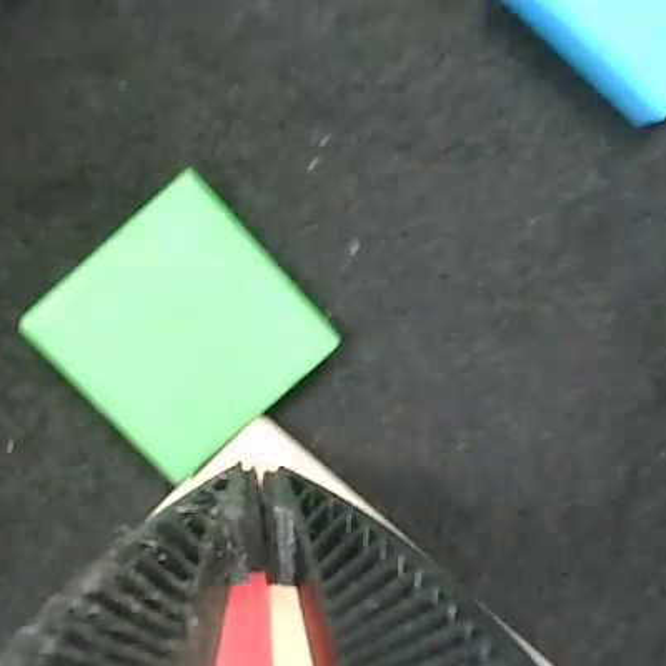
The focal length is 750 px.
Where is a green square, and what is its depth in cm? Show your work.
Pixel: (182, 332)
Opposite edges: (94, 405), (267, 253)
Size in pixels = sqrt((267 - 94)**2 + (405 - 253)**2) = 230 px
True size ~ 3.8 cm
Distance from the camera = focal length * true size / size in pixels = 750 * 3.8 / 230 = 12.4 cm
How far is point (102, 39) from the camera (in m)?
0.117
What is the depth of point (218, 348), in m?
0.126
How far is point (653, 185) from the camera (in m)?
0.134
